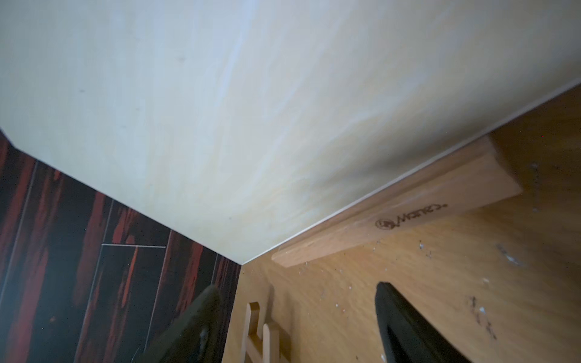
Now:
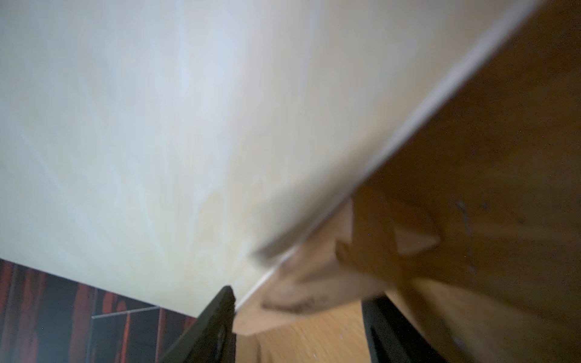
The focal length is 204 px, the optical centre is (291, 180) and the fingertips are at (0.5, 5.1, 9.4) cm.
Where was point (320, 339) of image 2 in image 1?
[359, 273]
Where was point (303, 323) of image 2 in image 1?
[338, 263]
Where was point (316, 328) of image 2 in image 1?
[354, 266]
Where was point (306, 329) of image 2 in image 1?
[342, 267]
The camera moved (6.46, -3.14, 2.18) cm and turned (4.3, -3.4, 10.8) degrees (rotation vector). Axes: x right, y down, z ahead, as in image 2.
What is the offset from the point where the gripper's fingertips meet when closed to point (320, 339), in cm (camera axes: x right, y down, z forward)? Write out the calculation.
Match in image 1: (359, 273)
Lens distortion: small
Corrected for the turn = (359, 273) rotated by (-4.3, 3.4, -10.8) degrees = (394, 278)
Shift in x = 394 - 320 = 74 px
Pixels from centre = 394 - 291 = 103 px
Depth = (focal length * move right - pixels from centre * move ahead) / shift = (204 * 6.46 - 103 * 2.18) / 74 = (1317.84 - 224.54) / 74 = 1093.3 / 74 = 14.8 cm
Right of the camera ≈ 2.2 cm
Down from the camera ≈ 10.8 cm
Offset = (right, down, depth) - fingertips = (2.2, 10.8, 14.8) - (0.5, 5.1, 9.4) = (1.7, 5.7, 5.4) cm
Between the fingers? no
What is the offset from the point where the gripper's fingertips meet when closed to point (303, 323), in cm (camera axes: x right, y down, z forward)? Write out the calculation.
Match in image 1: (338, 263)
Lens distortion: small
Corrected for the turn = (338, 263) rotated by (-4.3, 3.4, -10.8) degrees = (370, 271)
Shift in x = 370 - 303 = 67 px
Pixels from centre = 370 - 291 = 79 px
Depth = (focal length * move right - pixels from centre * move ahead) / shift = (204 * 6.46 - 79 * 2.18) / 67 = (1317.84 - 172.22) / 67 = 1145.62 / 67 = 17.1 cm
Right of the camera ≈ 1.1 cm
Down from the camera ≈ 11.2 cm
Offset = (right, down, depth) - fingertips = (1.1, 11.2, 17.1) - (0.5, 5.1, 9.4) = (0.6, 6.1, 7.7) cm
Between the fingers? no
